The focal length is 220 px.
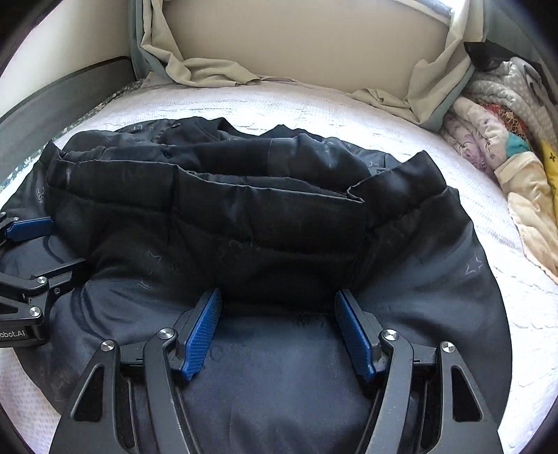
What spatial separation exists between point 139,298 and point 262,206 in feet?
0.289

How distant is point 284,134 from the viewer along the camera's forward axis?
267 mm

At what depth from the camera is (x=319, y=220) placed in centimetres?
10.0

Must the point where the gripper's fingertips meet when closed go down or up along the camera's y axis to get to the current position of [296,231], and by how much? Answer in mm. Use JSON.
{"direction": "up", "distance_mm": 41}

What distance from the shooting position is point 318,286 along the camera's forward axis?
11.3 centimetres

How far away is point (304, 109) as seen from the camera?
43.0cm

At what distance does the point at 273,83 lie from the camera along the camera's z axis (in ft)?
2.047

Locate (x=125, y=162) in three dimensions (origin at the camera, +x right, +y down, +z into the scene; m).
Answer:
(-0.091, -0.047, 0.101)

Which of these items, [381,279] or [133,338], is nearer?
[133,338]

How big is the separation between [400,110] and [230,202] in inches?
30.12

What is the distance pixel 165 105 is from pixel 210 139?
38.4 centimetres

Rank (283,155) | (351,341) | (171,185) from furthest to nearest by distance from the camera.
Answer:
(283,155) → (171,185) → (351,341)

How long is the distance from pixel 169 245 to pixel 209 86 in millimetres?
698

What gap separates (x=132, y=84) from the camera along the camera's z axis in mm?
679

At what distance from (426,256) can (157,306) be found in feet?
0.521

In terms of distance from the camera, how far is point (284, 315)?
114 mm

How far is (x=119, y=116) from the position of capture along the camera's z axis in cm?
43.3

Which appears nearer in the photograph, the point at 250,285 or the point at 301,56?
the point at 250,285

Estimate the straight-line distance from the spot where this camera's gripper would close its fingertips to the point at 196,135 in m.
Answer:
0.226

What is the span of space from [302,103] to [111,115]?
60.3cm

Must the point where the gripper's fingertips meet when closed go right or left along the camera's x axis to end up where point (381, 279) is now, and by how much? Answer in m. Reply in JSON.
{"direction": "right", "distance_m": 0.059}

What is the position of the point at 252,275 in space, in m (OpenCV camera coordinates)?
(-0.012, 0.018, 0.109)

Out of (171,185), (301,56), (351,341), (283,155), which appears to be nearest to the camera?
(351,341)

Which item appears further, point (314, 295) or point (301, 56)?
point (301, 56)

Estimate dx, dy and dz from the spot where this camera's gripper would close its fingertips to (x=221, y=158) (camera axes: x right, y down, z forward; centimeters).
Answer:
(-3.7, -9.0, 0.2)

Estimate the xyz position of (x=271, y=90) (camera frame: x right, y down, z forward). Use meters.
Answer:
(-0.011, -0.446, 0.536)

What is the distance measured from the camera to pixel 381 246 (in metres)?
0.110
